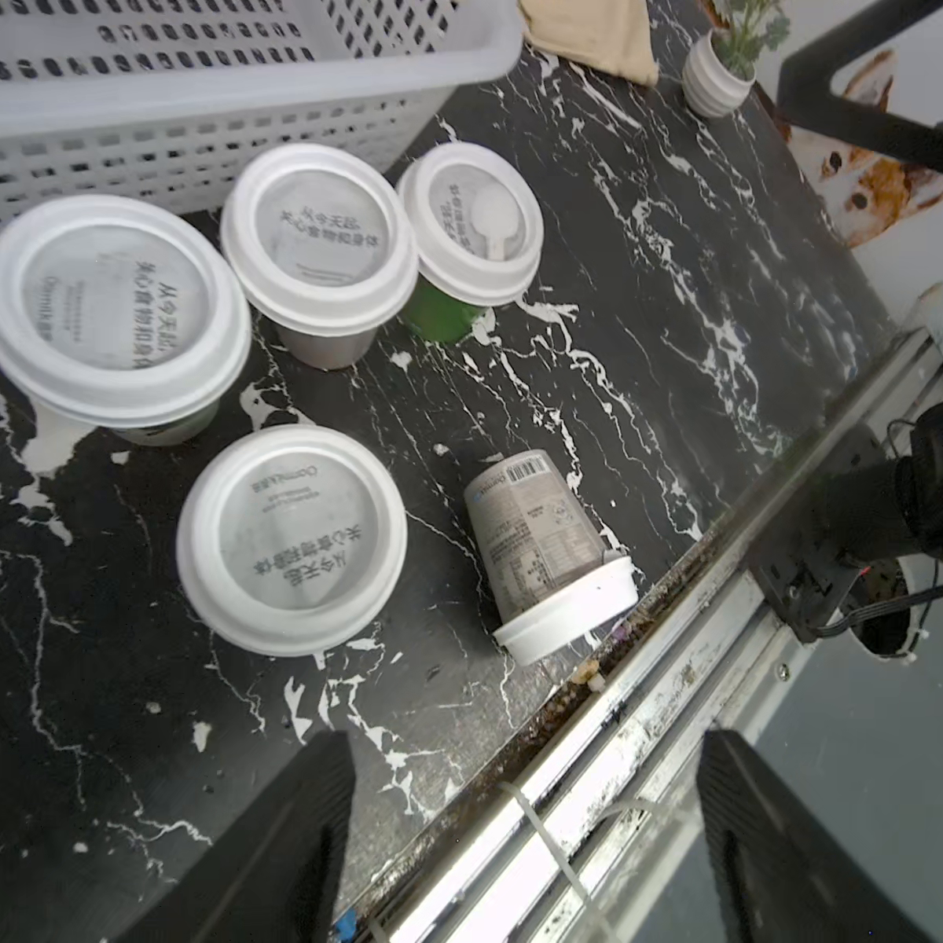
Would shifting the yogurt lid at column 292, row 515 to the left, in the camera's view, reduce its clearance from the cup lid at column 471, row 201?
no

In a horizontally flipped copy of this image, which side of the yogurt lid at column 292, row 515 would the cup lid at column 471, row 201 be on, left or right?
left

